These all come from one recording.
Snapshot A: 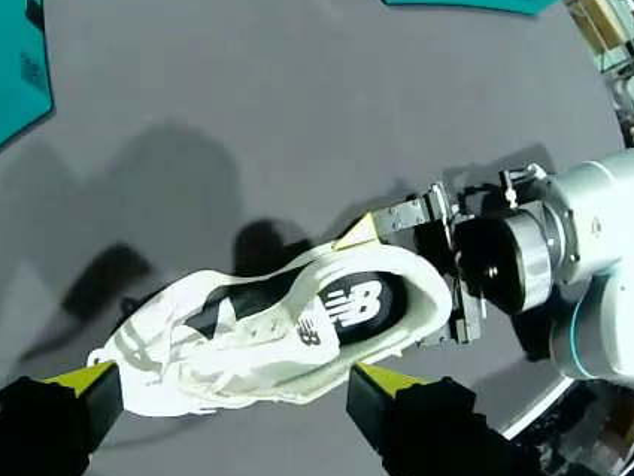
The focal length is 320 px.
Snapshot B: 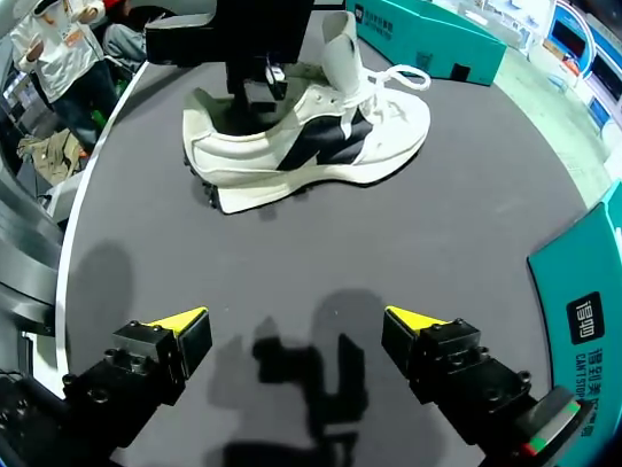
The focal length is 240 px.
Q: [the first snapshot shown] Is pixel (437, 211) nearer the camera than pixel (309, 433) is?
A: Yes.
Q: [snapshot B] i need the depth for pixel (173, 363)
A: About 0.070m.
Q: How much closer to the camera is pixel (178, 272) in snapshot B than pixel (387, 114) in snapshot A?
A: 0.080m.
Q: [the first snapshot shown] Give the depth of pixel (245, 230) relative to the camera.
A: About 0.275m.
